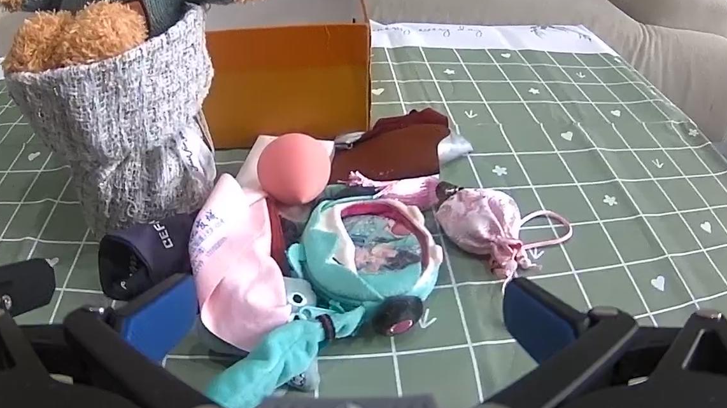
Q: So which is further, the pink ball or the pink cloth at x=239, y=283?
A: pink ball
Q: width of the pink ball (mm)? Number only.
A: 52
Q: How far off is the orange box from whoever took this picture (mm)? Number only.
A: 378
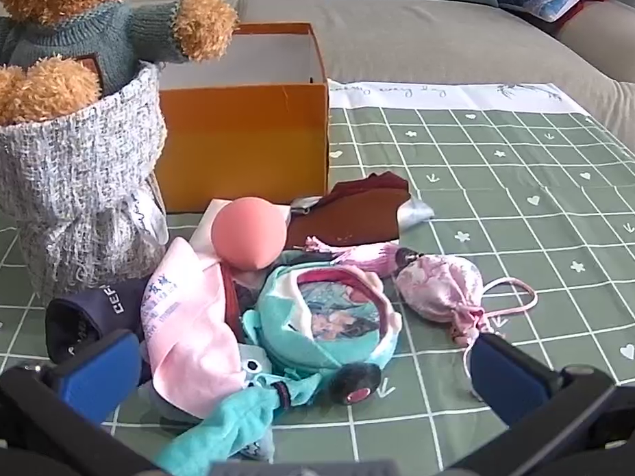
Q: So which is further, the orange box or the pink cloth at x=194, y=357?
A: orange box
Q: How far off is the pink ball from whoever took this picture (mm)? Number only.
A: 342
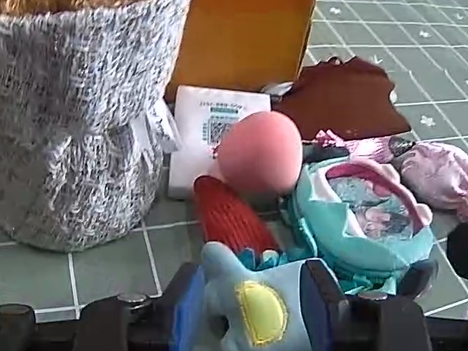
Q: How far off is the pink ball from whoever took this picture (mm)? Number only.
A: 321
